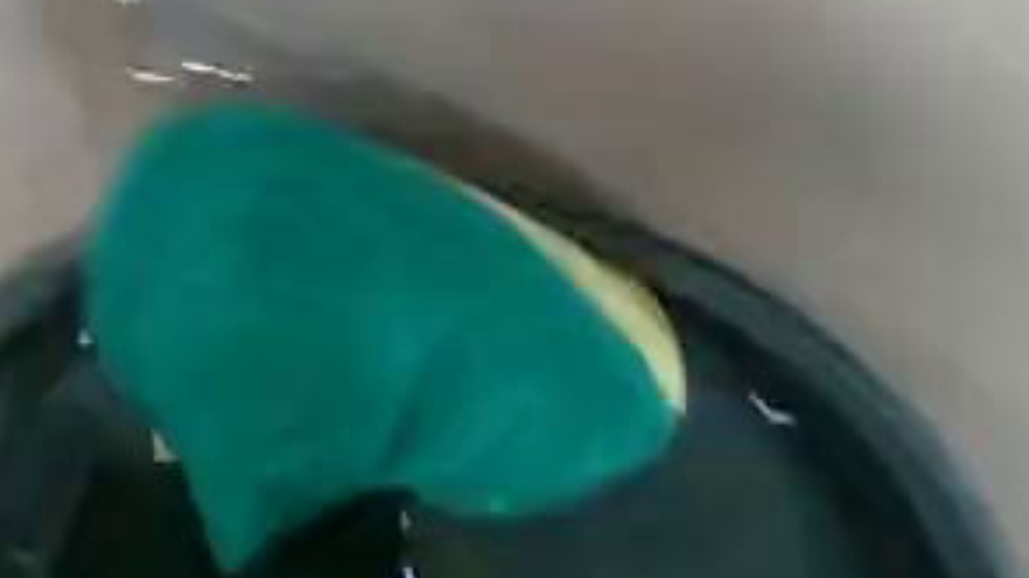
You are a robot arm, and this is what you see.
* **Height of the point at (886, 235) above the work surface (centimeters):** 0.0
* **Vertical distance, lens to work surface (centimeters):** 17.1
